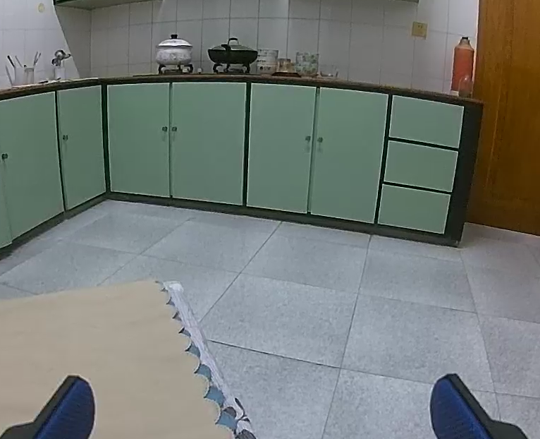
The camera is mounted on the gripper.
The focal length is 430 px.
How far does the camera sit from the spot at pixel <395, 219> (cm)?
The estimated depth of the spot at pixel <395, 219> from the camera is 225 cm.
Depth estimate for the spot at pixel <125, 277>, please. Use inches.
Measured from the camera, the spot at pixel <125, 277> is 67 in away.
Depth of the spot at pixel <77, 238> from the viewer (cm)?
The z-distance from the camera to the spot at pixel <77, 238> is 211 cm.
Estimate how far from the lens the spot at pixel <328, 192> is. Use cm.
The camera is separated from the spot at pixel <328, 192> by 231 cm.
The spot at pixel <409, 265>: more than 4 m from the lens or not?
No.
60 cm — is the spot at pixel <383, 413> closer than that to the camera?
No.
